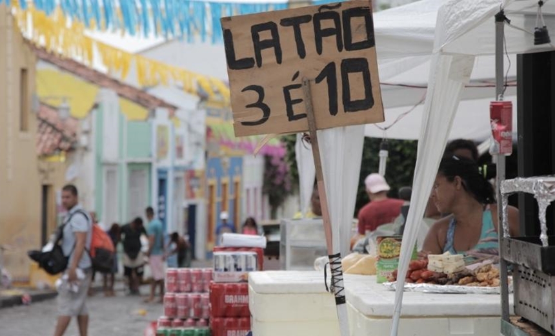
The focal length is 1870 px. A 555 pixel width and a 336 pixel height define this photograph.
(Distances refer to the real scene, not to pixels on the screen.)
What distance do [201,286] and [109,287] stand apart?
2931 centimetres

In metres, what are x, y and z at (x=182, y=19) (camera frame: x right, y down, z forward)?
(-1.19, -1.88, 23.56)

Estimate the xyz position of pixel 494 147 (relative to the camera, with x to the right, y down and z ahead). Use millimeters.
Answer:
(875, -85, 7544)

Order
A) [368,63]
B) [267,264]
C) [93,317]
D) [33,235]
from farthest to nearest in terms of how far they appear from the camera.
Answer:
1. [33,235]
2. [93,317]
3. [267,264]
4. [368,63]

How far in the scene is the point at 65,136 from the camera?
50462mm

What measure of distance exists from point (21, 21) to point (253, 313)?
21.3 m

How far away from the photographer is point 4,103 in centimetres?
4306

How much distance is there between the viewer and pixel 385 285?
9.15 metres

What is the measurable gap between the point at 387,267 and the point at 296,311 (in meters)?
0.52

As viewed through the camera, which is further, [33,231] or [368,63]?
[33,231]

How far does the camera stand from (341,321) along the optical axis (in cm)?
820

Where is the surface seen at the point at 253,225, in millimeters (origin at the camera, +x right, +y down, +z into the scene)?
(-460, 1127, 36414)

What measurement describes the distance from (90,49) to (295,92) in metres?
24.3

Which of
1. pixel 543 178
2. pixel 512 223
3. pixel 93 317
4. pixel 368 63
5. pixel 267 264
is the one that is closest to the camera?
pixel 543 178

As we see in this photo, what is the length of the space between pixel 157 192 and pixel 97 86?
759 centimetres

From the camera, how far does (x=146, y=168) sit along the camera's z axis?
2450 inches

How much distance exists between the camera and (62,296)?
61.2 feet

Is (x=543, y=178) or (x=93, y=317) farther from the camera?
(x=93, y=317)

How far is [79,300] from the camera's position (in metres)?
18.7

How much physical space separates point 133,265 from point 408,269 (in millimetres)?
31707

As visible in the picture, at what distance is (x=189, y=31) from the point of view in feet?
78.0

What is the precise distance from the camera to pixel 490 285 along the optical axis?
28.4ft
